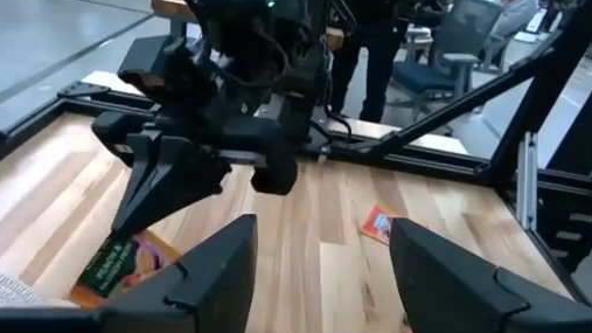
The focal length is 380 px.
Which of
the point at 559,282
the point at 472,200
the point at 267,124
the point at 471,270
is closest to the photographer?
the point at 471,270

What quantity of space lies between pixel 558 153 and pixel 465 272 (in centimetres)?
281.2

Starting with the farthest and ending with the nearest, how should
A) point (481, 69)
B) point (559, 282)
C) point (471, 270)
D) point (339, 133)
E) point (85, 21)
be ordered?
point (85, 21) → point (481, 69) → point (339, 133) → point (559, 282) → point (471, 270)

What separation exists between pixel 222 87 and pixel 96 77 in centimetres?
53.4

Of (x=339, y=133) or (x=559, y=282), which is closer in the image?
(x=559, y=282)

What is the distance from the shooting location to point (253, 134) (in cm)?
24.9

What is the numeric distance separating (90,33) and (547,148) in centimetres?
396.0

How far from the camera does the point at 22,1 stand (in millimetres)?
3916

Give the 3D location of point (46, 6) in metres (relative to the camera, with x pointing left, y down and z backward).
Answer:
(2.624, -1.679, -3.963)

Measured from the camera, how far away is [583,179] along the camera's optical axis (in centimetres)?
70.2

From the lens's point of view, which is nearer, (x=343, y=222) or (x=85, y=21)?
(x=343, y=222)

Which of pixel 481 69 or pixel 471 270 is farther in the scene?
pixel 481 69

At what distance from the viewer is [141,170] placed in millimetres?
284

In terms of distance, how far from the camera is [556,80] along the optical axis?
1.795 ft

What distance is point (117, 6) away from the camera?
4447mm

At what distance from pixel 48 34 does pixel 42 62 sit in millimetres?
717

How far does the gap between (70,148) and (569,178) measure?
842 millimetres

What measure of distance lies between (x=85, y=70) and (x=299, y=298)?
297.6 centimetres

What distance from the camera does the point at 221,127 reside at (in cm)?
26.2

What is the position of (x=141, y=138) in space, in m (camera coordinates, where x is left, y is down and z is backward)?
(0.117, -0.021, -0.289)

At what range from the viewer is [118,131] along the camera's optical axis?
0.323 m

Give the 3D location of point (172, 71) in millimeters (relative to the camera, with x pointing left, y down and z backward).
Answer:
(87, -66, -265)

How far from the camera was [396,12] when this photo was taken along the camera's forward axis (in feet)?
5.362
